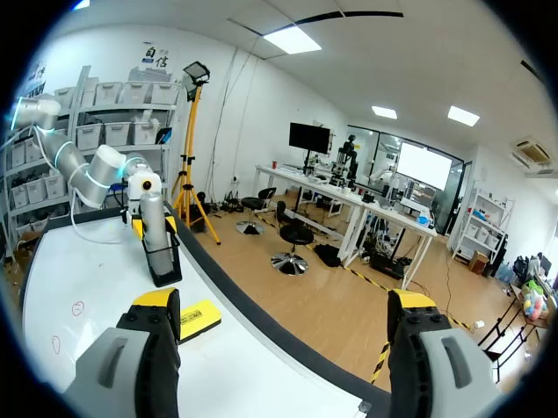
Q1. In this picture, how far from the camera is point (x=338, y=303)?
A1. The z-distance from the camera to point (x=338, y=303) is 135cm.

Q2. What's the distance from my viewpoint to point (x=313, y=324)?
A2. Along the camera's viewing axis, point (x=313, y=324) is 113cm out.

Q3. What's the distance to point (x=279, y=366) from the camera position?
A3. The camera's distance to point (x=279, y=366) comes out to 22cm.

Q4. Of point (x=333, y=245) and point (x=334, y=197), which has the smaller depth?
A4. Between point (x=333, y=245) and point (x=334, y=197), the one that comes first in depth is point (x=334, y=197).

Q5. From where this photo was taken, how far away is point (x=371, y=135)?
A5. Seen from the camera, point (x=371, y=135) lies at a depth of 493cm.

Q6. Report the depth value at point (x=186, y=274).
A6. The depth of point (x=186, y=274) is 38cm.

